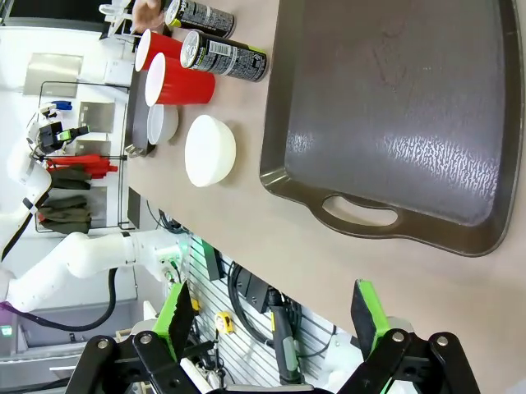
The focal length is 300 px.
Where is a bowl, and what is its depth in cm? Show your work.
Location: (210, 141)
Opposite edges: (210, 116), (210, 185)
Span in the image = 185 − 116 = 69 px
Real span ≈ 10.3 cm
Depth = focal length × real span ÷ span in the image = 300 × 10.3 ÷ 69 = 44.8 cm
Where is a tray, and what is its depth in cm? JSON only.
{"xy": [395, 106], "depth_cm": 25.3}
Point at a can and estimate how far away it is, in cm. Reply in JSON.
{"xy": [205, 52], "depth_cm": 33.3}
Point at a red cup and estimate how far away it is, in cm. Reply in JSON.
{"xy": [173, 85], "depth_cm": 45.1}
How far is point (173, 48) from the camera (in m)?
0.533
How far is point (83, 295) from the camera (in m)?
3.718
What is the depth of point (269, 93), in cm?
35.4
